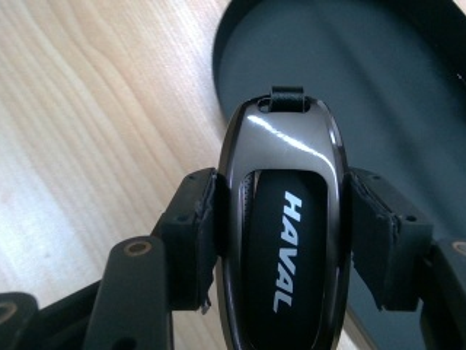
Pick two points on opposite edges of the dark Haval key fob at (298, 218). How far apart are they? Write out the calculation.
Real span ≈ 3.4 cm
Edges: (222, 218), (341, 218)
Span in the image = 341 − 222 = 119 px
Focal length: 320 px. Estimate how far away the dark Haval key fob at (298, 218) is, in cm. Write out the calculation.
Distance from the camera = focal length × real span / span in the image = 320 × 3.4 / 119 = 9.1 cm
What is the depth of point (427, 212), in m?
0.20
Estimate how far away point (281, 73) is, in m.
0.21
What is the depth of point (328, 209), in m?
0.09
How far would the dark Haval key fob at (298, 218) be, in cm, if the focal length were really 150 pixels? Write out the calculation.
Distance from the camera = focal length × real span / span in the image = 150 × 3.4 / 119 = 4.3 cm
